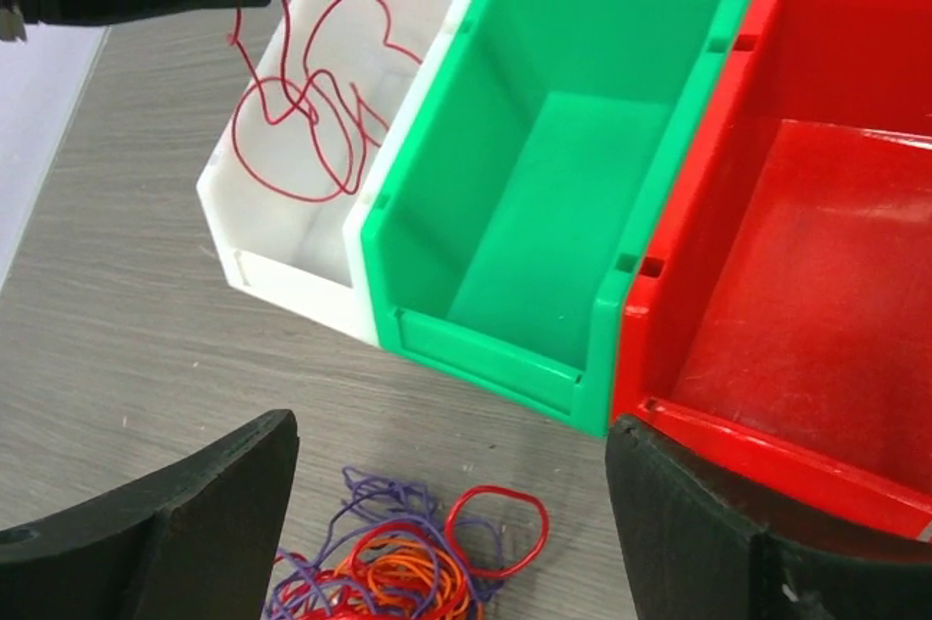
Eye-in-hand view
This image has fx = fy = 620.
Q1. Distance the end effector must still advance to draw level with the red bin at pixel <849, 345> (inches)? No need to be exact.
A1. 3 in

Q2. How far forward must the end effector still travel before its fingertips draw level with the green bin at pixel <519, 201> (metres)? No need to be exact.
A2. 0.19 m

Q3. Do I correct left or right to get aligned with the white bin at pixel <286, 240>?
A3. left

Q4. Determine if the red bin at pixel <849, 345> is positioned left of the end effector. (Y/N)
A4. N

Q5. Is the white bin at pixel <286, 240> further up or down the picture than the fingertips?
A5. up

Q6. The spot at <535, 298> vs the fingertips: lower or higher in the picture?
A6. higher

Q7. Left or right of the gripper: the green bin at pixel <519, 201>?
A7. right

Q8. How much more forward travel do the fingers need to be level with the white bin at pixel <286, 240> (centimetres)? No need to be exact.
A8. 22 cm

